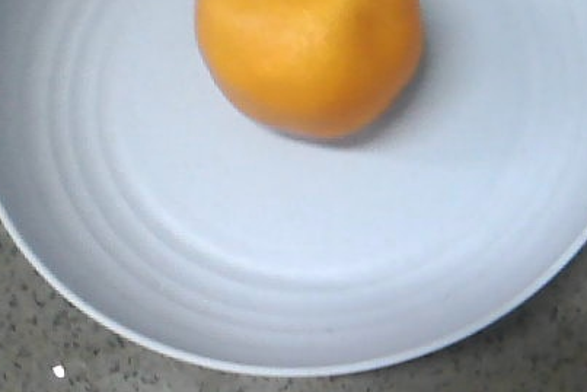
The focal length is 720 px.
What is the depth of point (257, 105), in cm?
22.6
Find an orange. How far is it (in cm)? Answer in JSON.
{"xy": [310, 37], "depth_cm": 20.7}
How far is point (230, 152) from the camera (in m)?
0.261
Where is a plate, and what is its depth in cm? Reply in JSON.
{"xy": [236, 247], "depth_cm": 25.0}
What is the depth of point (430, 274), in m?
0.241
